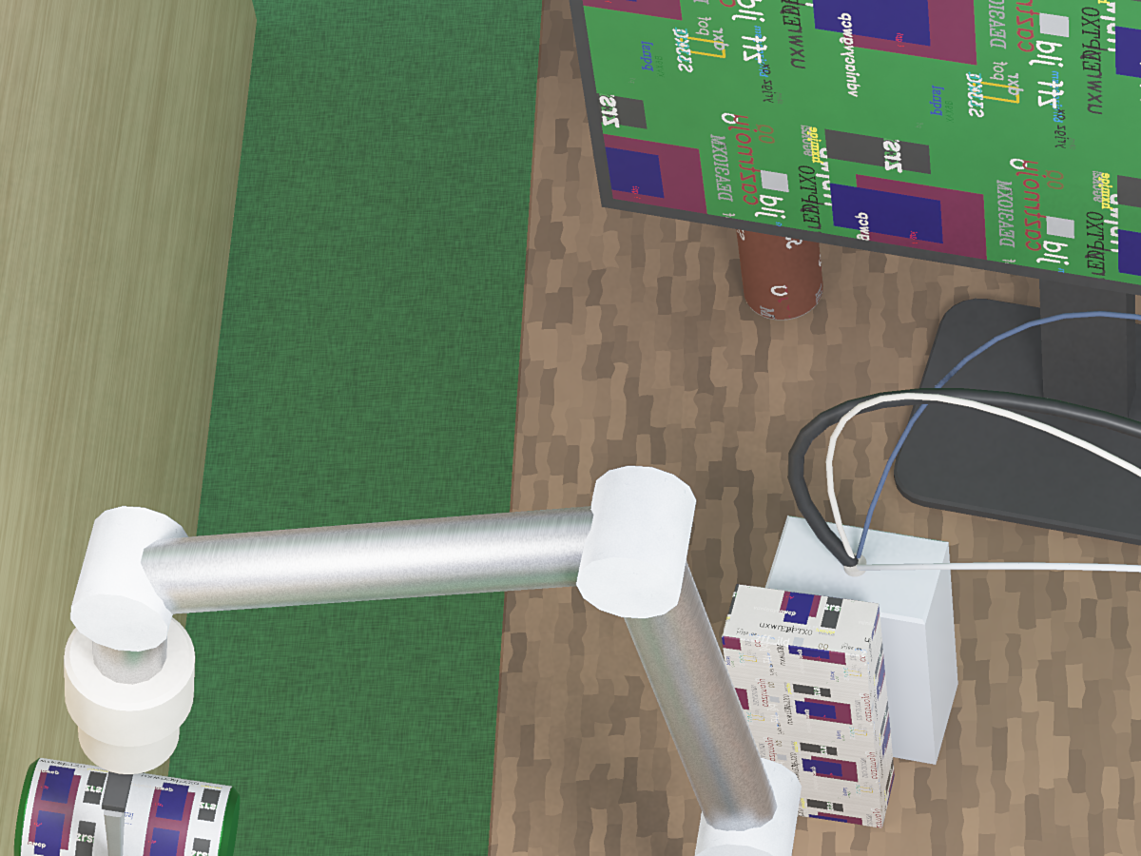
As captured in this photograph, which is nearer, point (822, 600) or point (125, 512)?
point (125, 512)

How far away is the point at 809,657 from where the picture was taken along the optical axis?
2.509 metres

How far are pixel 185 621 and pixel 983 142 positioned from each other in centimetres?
114.0

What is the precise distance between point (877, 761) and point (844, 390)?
34.4cm

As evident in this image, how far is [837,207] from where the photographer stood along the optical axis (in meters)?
2.697

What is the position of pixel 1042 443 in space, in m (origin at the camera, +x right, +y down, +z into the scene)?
(0.303, 0.010, 2.791)

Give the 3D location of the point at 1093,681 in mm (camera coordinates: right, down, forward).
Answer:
(323, 157, 2688)

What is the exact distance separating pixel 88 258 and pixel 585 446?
1.809 feet

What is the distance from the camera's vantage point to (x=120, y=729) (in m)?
2.379

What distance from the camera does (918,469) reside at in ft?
9.151

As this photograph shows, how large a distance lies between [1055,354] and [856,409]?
33.5 centimetres

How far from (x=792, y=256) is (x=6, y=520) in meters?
0.568

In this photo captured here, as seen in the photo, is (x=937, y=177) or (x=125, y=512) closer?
(x=125, y=512)

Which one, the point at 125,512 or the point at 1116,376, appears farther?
the point at 1116,376

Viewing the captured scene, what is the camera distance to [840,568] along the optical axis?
257.2 cm

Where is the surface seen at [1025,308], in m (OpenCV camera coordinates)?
(0.299, -0.078, 2.860)

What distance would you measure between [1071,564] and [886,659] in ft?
0.603

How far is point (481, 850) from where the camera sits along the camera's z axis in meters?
3.378

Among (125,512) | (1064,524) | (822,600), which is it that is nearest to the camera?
(125,512)

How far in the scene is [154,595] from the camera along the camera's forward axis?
2.302 meters

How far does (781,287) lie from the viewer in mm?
2857

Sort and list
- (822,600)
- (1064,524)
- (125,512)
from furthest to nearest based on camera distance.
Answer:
(1064,524)
(822,600)
(125,512)

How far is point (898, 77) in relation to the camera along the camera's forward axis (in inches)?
101.69
